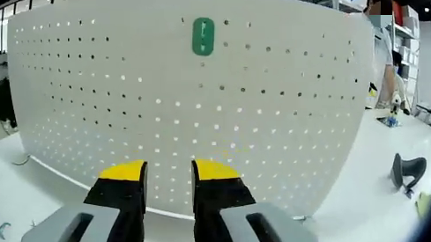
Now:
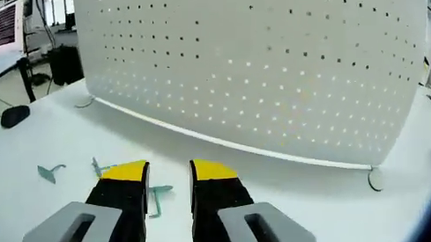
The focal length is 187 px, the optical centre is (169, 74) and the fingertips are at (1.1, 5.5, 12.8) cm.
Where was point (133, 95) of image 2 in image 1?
[68, 155]
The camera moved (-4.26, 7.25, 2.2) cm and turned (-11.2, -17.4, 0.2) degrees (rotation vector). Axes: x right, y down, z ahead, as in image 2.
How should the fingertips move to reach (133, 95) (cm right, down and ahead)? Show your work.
In image 1: (68, 155)
Lens distortion: too large to triangulate
Depth ≈ 38.0 cm
Right of the camera ≈ -7.4 cm
Down from the camera ≈ 4.4 cm
Offset = (right, down, depth) - fingertips = (-7.4, 4.4, 38.0) - (1.1, 5.5, 12.8) = (-8.5, -1.1, 25.2) cm
Between the fingers? no
